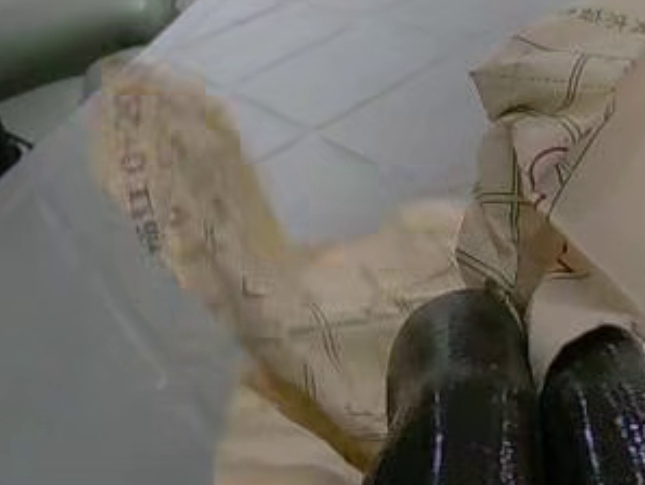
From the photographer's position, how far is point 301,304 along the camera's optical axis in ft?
0.462

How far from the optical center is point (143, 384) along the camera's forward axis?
0.888 feet

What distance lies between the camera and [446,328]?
0.086m

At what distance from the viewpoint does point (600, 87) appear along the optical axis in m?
0.103

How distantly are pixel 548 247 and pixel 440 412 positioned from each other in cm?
3.1

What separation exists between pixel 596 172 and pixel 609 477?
0.145 feet

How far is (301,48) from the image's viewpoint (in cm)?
55.1

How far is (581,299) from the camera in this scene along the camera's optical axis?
8.7cm

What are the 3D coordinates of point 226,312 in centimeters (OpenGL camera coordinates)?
(-1.5, -1.1, -14.3)

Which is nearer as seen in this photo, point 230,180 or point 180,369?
point 230,180

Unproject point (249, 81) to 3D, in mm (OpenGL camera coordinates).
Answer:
(-40, 93, -523)

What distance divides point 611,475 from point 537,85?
0.186 feet

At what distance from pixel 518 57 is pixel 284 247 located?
0.196 ft

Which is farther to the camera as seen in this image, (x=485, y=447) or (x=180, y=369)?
(x=180, y=369)

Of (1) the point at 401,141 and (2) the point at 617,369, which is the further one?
(1) the point at 401,141

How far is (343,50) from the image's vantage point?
530 mm

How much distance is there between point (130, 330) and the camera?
0.987 feet
